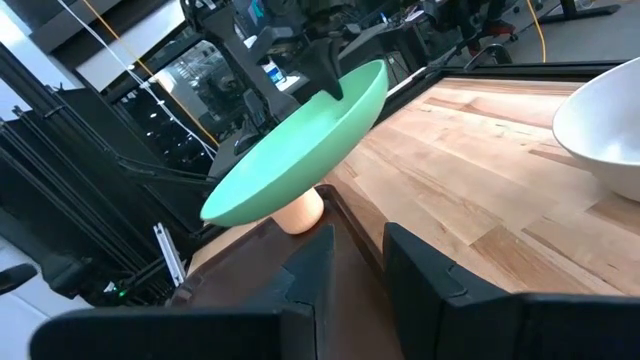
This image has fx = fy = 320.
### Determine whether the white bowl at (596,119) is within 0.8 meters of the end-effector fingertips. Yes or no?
Yes

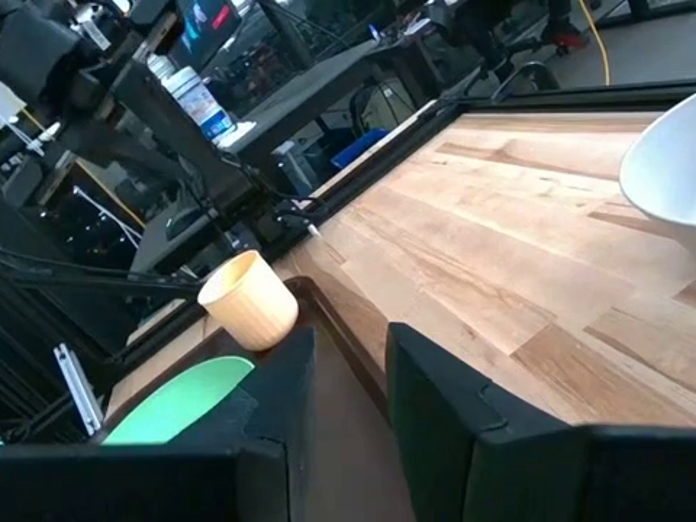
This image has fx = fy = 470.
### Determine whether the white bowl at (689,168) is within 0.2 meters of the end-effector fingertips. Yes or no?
No

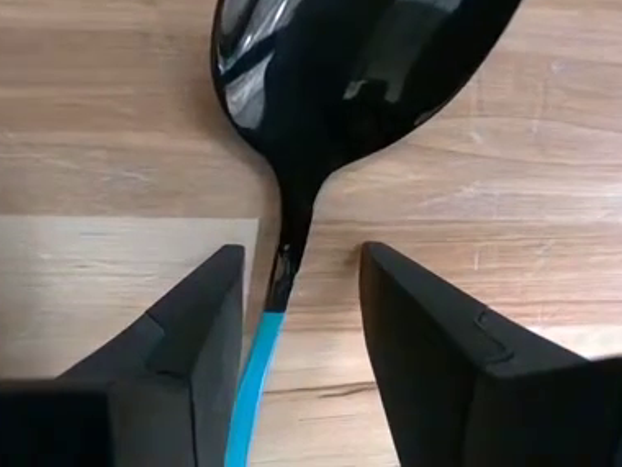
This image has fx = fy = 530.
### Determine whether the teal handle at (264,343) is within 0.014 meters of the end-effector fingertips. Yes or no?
No

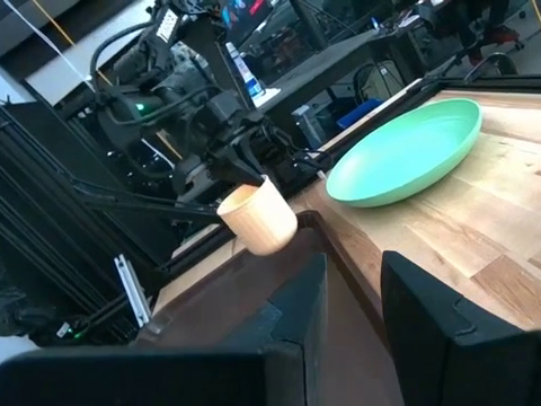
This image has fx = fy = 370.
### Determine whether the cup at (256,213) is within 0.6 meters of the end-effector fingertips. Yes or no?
Yes

